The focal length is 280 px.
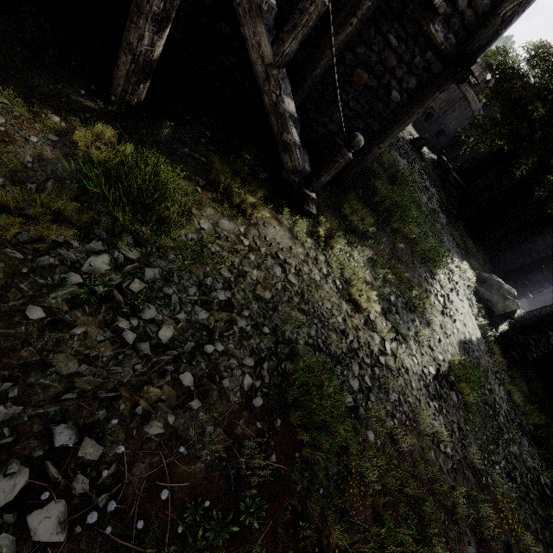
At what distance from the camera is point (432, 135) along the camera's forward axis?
105 feet

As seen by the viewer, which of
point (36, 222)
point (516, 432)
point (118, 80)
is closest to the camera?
point (36, 222)

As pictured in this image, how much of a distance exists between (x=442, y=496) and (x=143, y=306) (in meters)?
5.54

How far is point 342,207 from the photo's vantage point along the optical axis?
7.69 metres

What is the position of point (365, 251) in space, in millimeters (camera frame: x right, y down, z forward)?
(2355, -648, 7281)

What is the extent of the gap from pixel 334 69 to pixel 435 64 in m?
3.28

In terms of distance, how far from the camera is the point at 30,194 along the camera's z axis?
2805mm

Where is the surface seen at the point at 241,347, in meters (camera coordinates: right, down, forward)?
(-0.44, 0.90, 3.50)

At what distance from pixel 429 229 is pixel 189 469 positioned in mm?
11508

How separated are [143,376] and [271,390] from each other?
1540 mm

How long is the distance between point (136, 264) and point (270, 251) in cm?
229

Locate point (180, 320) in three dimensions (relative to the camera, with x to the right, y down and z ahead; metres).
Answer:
(-1.10, 0.50, 3.16)

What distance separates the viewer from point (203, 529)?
232 cm

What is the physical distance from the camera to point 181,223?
3828 millimetres

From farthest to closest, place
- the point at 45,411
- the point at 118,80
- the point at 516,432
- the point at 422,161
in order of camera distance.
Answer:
the point at 422,161 → the point at 516,432 → the point at 118,80 → the point at 45,411

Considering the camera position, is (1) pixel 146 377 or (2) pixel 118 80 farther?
(2) pixel 118 80

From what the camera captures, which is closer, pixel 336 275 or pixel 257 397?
pixel 257 397

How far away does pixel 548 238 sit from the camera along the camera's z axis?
1730cm

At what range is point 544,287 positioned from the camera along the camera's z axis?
1898 centimetres

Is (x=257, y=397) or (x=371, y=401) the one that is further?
(x=371, y=401)

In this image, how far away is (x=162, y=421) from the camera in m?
2.57

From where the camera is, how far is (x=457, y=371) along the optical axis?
6.96 metres

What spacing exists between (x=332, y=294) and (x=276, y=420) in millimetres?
2736
